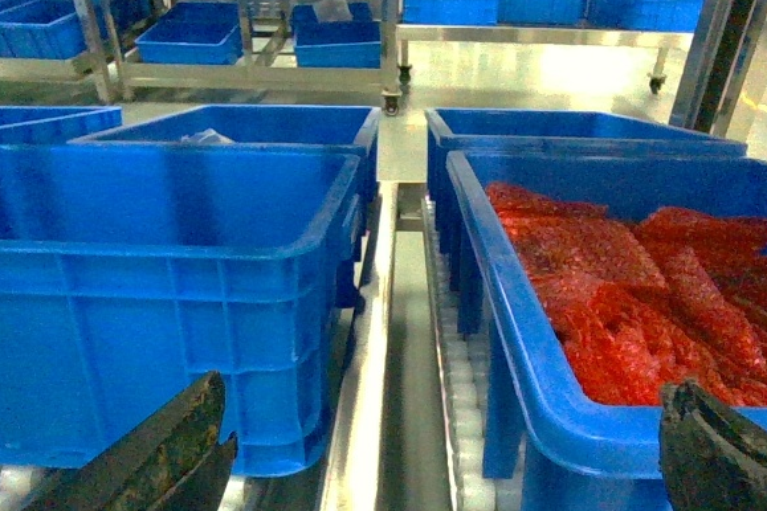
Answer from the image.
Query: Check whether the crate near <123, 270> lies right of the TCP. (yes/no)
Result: no
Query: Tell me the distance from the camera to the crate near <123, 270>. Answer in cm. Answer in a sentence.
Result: Seen from the camera, the crate near <123, 270> lies at a depth of 29.6 cm.
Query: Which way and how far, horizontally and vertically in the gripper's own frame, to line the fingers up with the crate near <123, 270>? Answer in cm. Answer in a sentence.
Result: The alignment correction needed for the crate near <123, 270> in the gripper's own frame is 16.0 cm left and 7.7 cm down.
